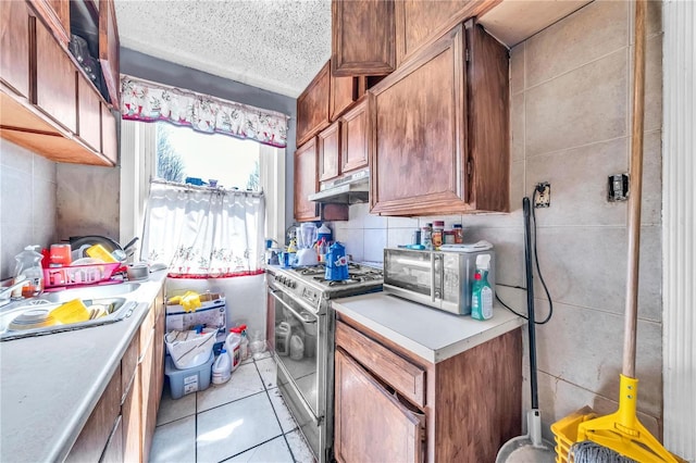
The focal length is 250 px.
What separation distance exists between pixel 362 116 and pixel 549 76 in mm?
943

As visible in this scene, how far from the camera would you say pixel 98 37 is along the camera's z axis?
1428 mm

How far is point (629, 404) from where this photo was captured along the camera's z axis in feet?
2.23

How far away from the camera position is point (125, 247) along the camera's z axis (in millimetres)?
1801

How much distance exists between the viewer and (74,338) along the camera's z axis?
0.71m

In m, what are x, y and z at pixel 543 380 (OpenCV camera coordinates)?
(0.79, 0.60, 1.00)

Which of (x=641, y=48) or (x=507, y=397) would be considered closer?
(x=641, y=48)

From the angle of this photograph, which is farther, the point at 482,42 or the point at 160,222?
the point at 160,222

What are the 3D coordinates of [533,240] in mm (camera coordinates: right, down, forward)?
(774, 39, 1036)

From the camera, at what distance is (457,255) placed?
0.98 m

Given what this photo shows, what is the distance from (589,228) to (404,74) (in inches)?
39.2

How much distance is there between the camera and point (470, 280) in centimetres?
101

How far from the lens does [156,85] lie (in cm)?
194

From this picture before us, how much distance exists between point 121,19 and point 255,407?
276 centimetres

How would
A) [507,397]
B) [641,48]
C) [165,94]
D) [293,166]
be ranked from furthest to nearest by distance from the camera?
[293,166]
[165,94]
[507,397]
[641,48]

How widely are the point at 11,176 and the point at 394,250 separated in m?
1.92

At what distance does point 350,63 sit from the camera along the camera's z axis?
4.26 ft

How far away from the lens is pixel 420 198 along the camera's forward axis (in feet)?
3.68

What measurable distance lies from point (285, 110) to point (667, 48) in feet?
8.19

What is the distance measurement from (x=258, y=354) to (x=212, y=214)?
1337mm

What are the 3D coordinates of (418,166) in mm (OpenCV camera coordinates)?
(320, -295, 1133)

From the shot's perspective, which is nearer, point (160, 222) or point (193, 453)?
point (193, 453)

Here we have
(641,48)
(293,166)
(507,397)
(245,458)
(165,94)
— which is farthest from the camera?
(293,166)
